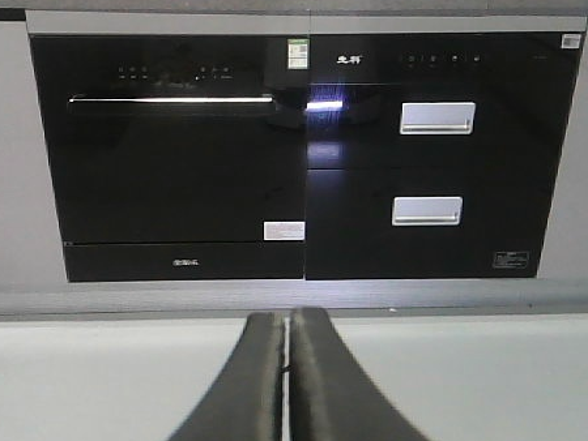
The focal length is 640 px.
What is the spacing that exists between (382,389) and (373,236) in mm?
362

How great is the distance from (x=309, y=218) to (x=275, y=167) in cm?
15.9

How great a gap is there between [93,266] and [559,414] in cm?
110.8

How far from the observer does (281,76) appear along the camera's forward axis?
4.557 ft

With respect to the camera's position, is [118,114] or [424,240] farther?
[424,240]

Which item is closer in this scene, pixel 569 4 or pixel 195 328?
pixel 569 4

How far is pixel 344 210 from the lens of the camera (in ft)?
5.104

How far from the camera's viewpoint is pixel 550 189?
61.17 inches

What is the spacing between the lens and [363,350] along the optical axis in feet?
5.164

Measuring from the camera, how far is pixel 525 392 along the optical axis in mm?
1452

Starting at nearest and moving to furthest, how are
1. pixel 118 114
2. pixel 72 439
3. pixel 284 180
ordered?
pixel 72 439 → pixel 118 114 → pixel 284 180

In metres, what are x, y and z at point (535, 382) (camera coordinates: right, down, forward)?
(0.537, 0.362, 1.480)

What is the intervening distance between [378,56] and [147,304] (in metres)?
0.845

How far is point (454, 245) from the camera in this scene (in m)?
1.619

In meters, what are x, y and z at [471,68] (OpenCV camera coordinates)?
(0.384, -0.331, 1.402)

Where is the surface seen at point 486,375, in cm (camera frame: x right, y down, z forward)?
(43.7, 35.1, 150.1)

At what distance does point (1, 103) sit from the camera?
1384 millimetres

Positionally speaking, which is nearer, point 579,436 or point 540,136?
point 579,436

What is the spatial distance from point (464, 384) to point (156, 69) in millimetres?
969

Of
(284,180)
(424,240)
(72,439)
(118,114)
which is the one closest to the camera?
(72,439)

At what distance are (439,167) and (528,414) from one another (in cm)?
56.3

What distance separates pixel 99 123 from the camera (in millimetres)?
1414

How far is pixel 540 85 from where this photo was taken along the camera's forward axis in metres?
1.427
